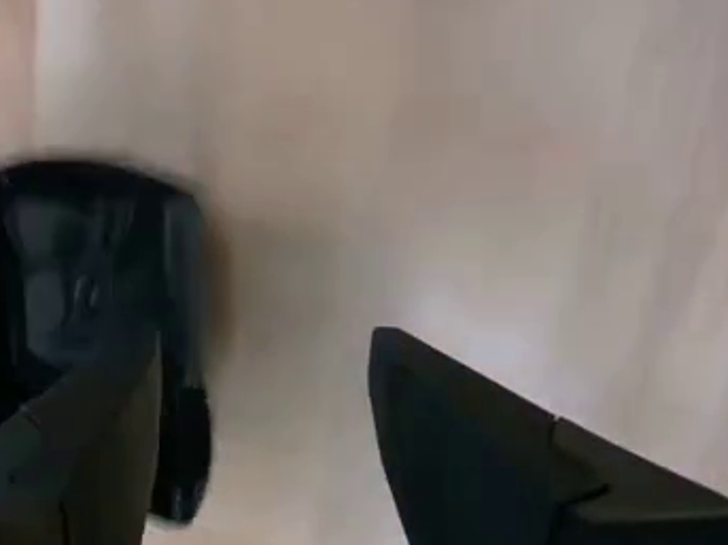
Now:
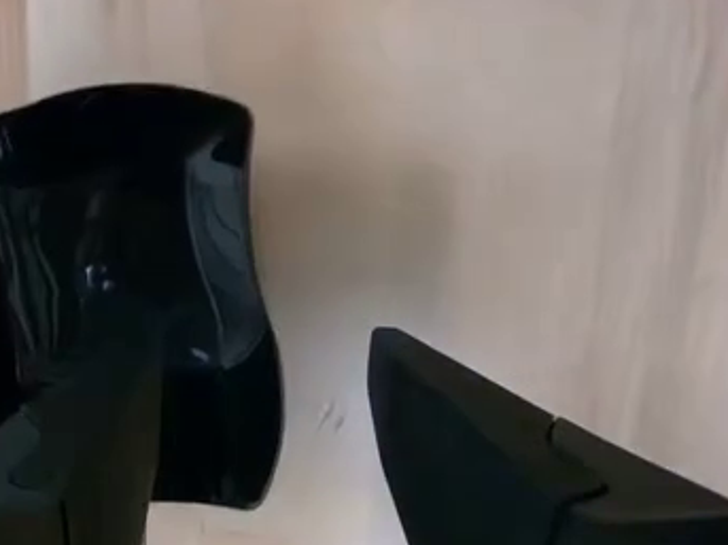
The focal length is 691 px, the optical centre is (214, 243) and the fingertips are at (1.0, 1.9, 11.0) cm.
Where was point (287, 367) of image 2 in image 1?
[217, 408]
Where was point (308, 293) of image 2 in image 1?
[258, 336]
